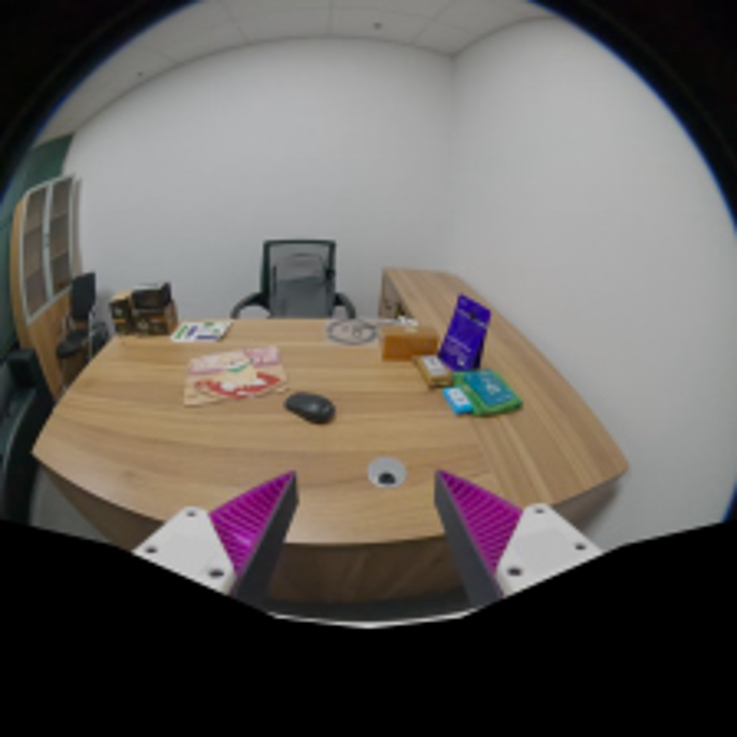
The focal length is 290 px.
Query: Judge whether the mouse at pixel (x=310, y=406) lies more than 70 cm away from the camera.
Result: Nope
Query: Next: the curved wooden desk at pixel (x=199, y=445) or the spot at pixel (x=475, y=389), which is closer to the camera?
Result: The curved wooden desk at pixel (x=199, y=445)
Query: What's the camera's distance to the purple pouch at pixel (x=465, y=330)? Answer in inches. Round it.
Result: About 29 in
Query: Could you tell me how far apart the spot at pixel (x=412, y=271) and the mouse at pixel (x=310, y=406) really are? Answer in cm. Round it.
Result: About 131 cm
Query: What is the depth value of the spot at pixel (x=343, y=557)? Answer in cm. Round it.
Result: About 42 cm
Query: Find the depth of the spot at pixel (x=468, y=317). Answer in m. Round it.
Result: About 0.72 m
